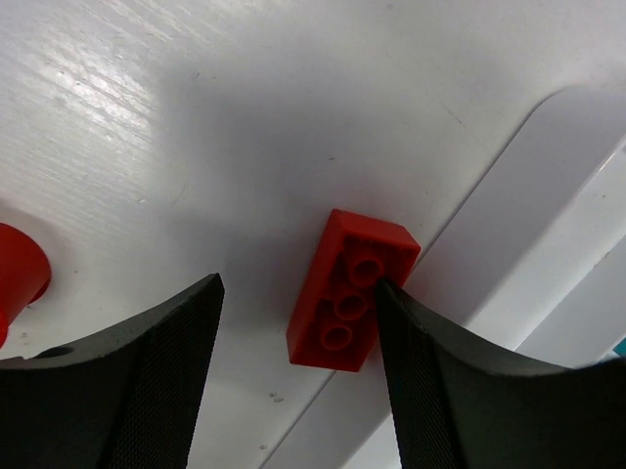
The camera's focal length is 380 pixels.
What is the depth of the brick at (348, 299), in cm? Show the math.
Actual span ≈ 6.5 cm
Opposite edges: (322, 367), (379, 220)
Apparent span = sqrt((379 - 322)^2 + (367 - 220)^2) = 158 px
Distance from the camera = focal length * actual span / apparent span = 380 * 6.5 / 158 = 15.6 cm
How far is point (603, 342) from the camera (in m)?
0.17
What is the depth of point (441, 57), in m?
0.13
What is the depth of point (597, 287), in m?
0.18
